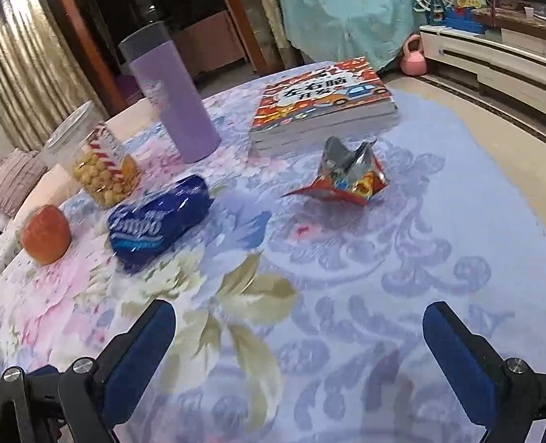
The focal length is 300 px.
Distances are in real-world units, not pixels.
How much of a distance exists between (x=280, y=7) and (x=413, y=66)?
1.24 metres

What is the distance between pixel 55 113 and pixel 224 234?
285.3cm

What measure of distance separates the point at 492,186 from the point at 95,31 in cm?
379.8

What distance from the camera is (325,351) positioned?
0.472 ft

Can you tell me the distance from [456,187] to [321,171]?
101 millimetres

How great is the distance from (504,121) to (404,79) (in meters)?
0.77

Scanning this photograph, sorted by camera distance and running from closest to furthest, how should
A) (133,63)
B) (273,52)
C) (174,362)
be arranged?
(174,362)
(133,63)
(273,52)

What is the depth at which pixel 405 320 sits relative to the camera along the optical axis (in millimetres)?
137

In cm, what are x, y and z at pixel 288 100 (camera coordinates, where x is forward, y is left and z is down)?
(35.3, -1.8, -15.3)

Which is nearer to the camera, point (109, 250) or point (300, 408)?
point (300, 408)

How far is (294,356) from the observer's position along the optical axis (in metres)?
0.15

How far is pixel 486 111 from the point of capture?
1.04 metres

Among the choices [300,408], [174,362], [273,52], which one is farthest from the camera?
[273,52]

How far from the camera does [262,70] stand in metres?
2.50

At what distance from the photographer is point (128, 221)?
235 millimetres

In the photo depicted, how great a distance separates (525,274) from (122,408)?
18.8 cm

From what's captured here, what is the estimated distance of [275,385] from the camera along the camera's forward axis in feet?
0.46

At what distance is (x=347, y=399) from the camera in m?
0.12

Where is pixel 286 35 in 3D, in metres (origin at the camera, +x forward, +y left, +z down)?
(2.122, -0.080, -1.547)

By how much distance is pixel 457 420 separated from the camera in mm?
91

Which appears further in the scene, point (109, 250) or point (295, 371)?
point (109, 250)

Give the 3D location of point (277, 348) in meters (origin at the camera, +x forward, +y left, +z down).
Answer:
(0.156, -0.002, 0.071)

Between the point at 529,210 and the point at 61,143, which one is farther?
the point at 61,143
